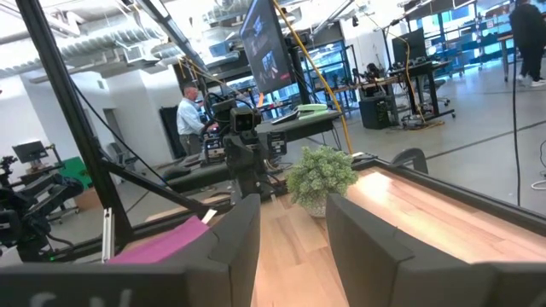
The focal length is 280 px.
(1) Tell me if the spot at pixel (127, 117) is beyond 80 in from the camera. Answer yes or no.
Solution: yes
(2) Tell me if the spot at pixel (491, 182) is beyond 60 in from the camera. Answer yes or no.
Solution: yes
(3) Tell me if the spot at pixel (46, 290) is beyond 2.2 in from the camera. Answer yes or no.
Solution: no
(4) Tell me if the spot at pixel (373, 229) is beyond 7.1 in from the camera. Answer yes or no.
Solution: no
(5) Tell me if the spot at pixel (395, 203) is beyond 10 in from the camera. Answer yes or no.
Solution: yes
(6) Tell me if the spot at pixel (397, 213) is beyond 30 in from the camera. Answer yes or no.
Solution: no
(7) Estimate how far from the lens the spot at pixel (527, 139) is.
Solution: 103.8 in
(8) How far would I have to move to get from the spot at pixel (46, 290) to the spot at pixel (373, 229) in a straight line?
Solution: 2.7 in
